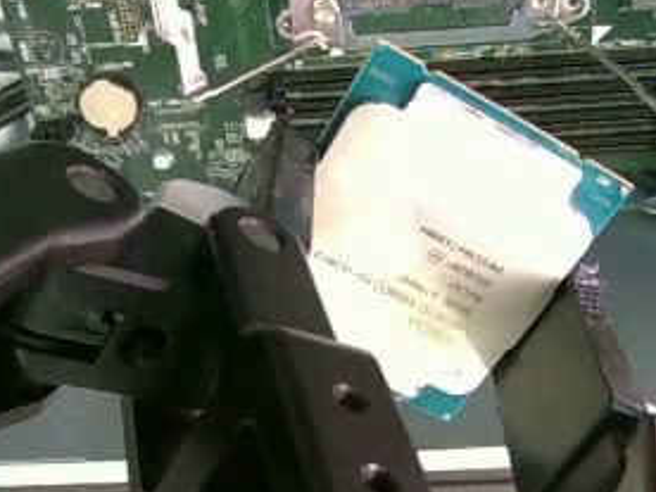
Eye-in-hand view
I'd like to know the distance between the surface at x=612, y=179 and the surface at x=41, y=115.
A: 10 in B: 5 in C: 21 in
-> A: 10 in
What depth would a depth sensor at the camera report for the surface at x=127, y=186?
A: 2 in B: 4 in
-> B: 4 in
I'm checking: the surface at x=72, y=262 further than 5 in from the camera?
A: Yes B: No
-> B: No
